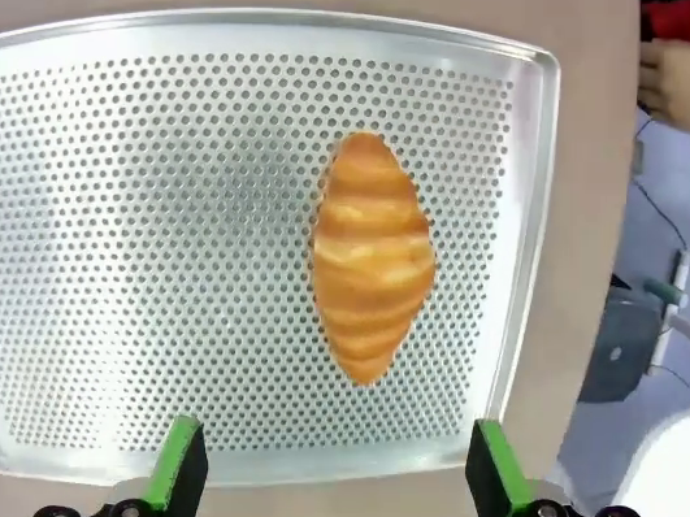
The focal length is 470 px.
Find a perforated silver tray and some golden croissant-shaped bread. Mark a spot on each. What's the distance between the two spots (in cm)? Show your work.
Perforated silver tray: at (125, 166), depth ~ 24.0 cm
Golden croissant-shaped bread: at (374, 264), depth ~ 23.7 cm
Offset across the image ~ 14.9 cm
Depth offset = 24.0 - 23.7 = 0.3 cm
Straight-line distance = sqrt(offset across the image**2 + depth offset**2) = sqrt(14.9**2 + 0.3**2) = 14.9 cm
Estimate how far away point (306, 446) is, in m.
0.328
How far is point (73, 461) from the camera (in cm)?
30.1
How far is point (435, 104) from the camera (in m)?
0.257
